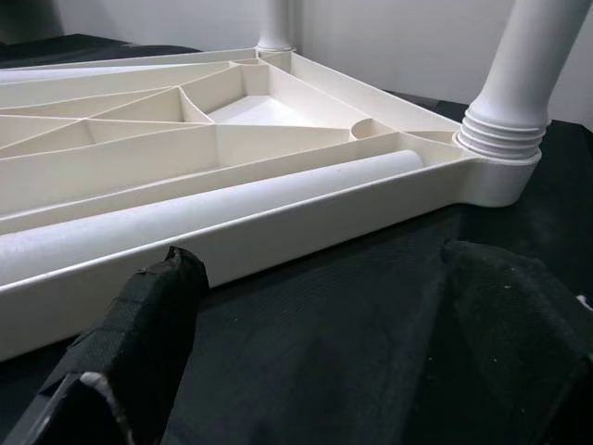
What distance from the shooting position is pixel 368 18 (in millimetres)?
459

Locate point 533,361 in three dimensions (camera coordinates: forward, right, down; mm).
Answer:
(67, 42, 25)

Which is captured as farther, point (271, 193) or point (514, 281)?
point (271, 193)

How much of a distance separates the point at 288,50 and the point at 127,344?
0.470 meters

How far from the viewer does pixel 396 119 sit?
32.1 centimetres

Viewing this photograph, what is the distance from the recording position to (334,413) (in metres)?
0.139

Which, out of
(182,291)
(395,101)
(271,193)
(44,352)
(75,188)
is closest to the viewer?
(182,291)

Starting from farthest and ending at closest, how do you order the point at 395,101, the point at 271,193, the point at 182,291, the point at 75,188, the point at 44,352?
the point at 395,101 > the point at 75,188 > the point at 271,193 > the point at 44,352 > the point at 182,291

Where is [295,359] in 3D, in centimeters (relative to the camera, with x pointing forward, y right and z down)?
(15.8, -0.1, 5.8)

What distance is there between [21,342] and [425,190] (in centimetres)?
21.2

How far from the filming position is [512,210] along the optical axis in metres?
0.253

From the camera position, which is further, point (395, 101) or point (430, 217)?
point (395, 101)

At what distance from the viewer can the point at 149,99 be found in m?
0.319

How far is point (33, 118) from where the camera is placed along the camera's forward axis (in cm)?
26.6

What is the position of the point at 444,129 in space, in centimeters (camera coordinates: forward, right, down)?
(28.2, 10.8, -6.7)

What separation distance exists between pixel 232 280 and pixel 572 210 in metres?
0.229

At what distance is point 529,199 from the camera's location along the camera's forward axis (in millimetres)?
265

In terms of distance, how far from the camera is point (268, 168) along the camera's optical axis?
225mm

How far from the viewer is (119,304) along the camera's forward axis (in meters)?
0.070

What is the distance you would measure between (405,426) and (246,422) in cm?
5.7

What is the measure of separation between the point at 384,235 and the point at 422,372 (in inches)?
3.58

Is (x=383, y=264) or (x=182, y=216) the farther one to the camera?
(x=383, y=264)

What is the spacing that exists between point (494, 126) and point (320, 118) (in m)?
0.168
